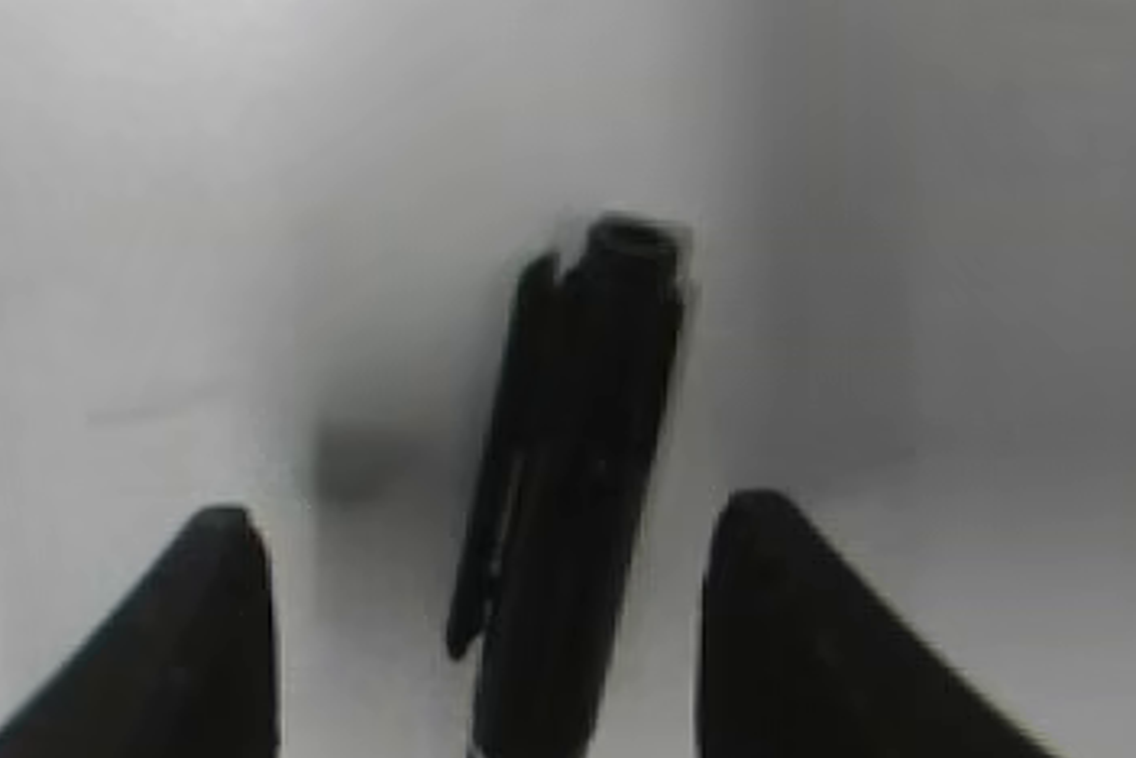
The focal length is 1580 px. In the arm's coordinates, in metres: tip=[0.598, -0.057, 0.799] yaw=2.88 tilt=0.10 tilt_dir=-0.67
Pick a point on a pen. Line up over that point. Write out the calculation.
Pen: at (561, 617)
Going straight down, the gripper lands at: (501, 562)
Gap right in the image ≈ 0.005 m
Gap up in the image ≈ -0.004 m
Image right, in the arm's axes = (cos(yaw), sin(yaw)) = (cos(2.88), sin(2.88)) = (-0.966, 0.259)
Image up, in the arm's axes = (-sin(yaw), cos(yaw)) = (-0.259, -0.966)
Move = gap right × image right + gap up × image up = 0.005 × (-0.966, 0.259) + (-0.004) × (-0.259, -0.966) = (-0.004, 0.005) m
New position = tip + move = (0.598, -0.057) + (-0.004, 0.005) = (0.594, -0.052) m
Distance to move = √((-0.004)² + 0.005²) = 0.006 m
Lined up before moving (within 0.02 m)? 0.006 < 0.02, so yes
